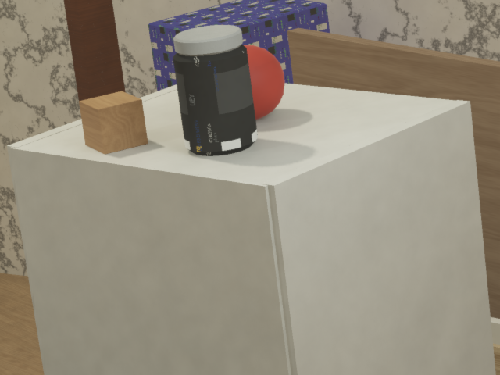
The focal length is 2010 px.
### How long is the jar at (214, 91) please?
That's around 12 cm.

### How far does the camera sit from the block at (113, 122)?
Depth: 194 cm.

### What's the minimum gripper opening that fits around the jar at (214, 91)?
I'd say 7 cm.

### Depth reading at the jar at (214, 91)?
The camera is 187 cm from the jar at (214, 91).

